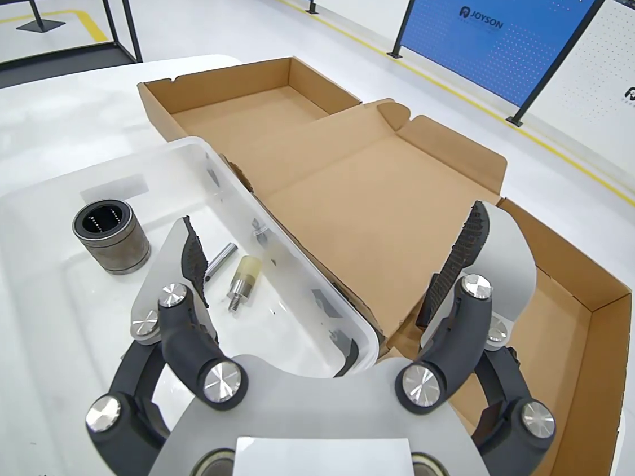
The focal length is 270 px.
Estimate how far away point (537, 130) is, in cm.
218.3
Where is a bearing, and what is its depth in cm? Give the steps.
Location: (111, 235)
Opposite edges: (90, 204), (139, 267)
Size in pixels = √((139 − 90)² + (267 − 204)²) = 80 px
Actual size ≈ 8.1 cm
Depth = focal length × actual size ÷ size in pixels = 270 × 8.1 ÷ 80 = 27.3 cm
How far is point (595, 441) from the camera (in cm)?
23.2
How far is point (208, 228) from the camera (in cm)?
34.9
